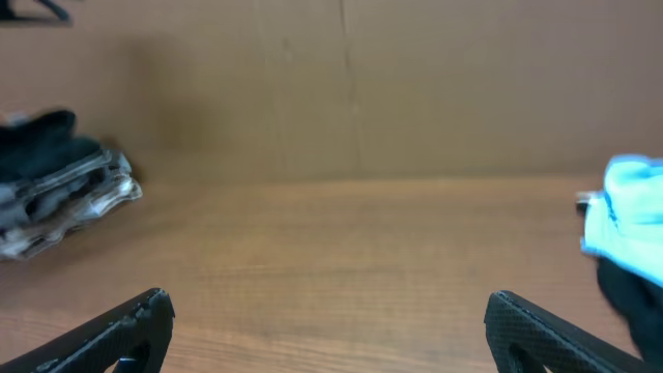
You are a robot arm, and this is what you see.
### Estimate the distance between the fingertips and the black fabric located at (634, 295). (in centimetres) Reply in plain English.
The black fabric located at (634, 295) is located 35.7 cm from the end effector's fingertips.

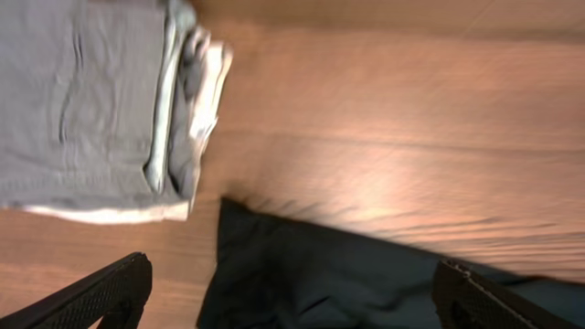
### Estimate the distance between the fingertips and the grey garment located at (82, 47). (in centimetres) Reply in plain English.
The grey garment located at (82, 47) is located 33.5 cm from the end effector's fingertips.

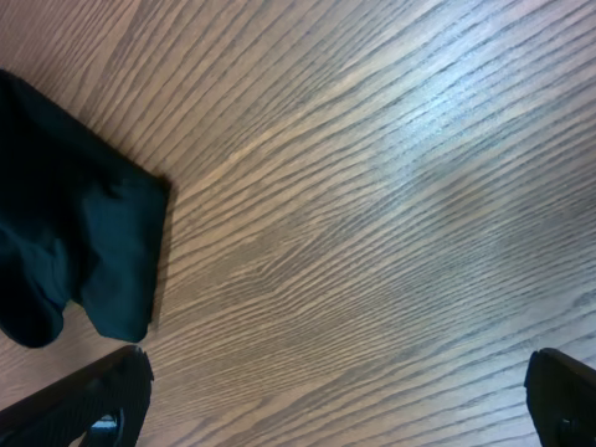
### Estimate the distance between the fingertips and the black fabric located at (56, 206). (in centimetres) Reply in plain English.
The black fabric is located 32.1 cm from the end effector's fingertips.

